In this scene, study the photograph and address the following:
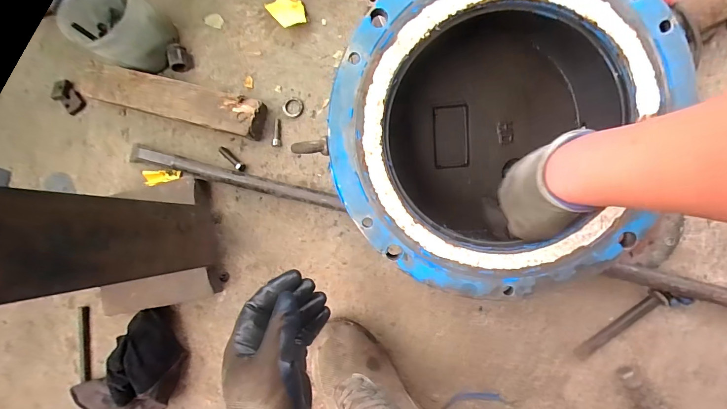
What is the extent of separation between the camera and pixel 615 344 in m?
0.51

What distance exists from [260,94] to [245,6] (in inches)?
6.66

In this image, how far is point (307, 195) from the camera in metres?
0.57

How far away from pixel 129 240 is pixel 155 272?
0.08 m

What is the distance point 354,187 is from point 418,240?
89 millimetres

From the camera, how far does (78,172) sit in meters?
0.64

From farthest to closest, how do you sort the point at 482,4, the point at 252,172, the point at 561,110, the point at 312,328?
the point at 252,172 → the point at 561,110 → the point at 312,328 → the point at 482,4

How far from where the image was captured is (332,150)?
1.214 ft

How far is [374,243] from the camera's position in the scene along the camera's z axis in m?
0.38

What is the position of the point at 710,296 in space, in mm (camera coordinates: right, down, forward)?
(469, 124, 472)

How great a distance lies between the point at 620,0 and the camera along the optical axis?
12.77 inches

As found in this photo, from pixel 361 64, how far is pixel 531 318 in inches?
17.40

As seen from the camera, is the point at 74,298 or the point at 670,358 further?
the point at 74,298

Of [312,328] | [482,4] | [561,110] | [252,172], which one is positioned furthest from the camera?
[252,172]

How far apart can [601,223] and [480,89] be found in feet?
0.74

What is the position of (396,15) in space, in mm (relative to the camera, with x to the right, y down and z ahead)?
(32, -186, 343)

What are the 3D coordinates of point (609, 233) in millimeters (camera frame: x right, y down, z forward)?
(253, 30, 360)

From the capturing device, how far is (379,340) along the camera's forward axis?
564 millimetres

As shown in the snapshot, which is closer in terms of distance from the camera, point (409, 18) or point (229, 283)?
point (409, 18)

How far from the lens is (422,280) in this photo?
38.2cm

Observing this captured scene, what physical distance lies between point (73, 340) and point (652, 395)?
3.252 feet

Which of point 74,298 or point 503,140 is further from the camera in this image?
point 74,298

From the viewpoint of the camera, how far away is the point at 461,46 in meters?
0.46
